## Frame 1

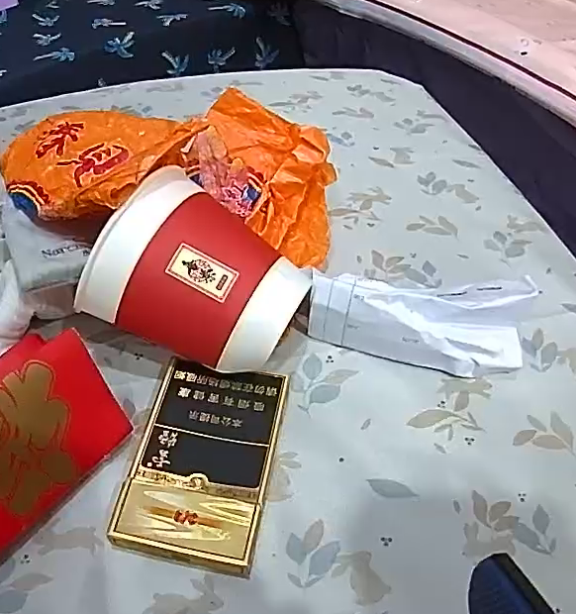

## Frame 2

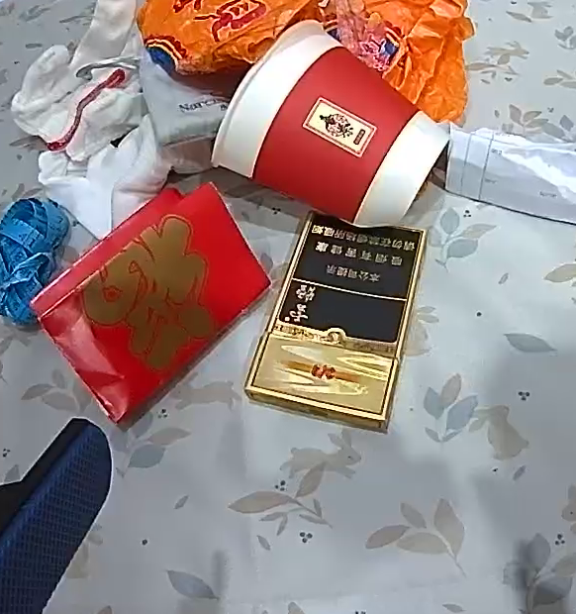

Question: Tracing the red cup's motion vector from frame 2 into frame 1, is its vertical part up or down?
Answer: down

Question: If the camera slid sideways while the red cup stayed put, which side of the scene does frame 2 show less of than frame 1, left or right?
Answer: right

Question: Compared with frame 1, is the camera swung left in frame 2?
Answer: yes

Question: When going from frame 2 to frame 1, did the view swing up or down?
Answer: up

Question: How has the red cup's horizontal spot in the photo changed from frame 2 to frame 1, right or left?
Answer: left

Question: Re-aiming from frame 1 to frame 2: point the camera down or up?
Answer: down

